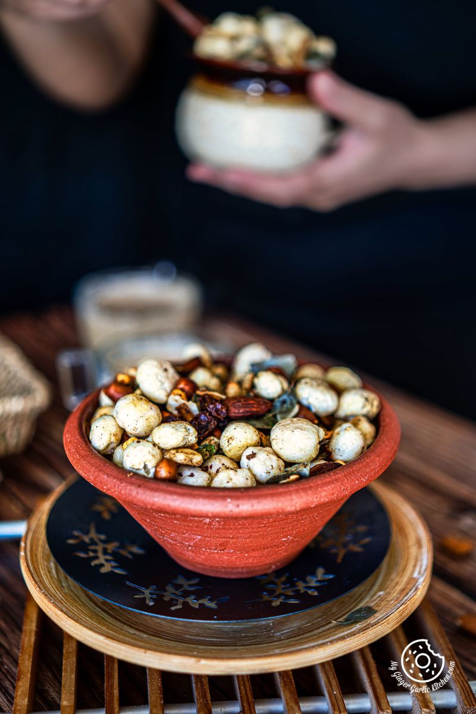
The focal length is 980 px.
- Which object has the greater depth, the white ceramic pot at pixel (248, 124) or the snowflake pattern plate at pixel (197, 596)?
= white ceramic pot
- Find the distance between the wooden tray at pixel (240, 638) and the camera. Answer in m. Just the number.
= 0.433
- Based on this photo, what's the distance between the white ceramic pot at pixel (248, 124) and the snowflake pattern plate at pixel (197, 596), in m? Just the number.
= 0.350
- How far do you reckon the spot at pixel (113, 63) is from the wooden tray at pixel (240, 638), in m? Just the number.
= 0.705
- Pick the nearer of the spot at pixel (351, 161) and the red clay bowl at pixel (229, 513).
= red clay bowl at pixel (229, 513)
- I need to know which of the spot at pixel (262, 44) and the spot at pixel (113, 63) is farther from the camera.
= spot at pixel (113, 63)
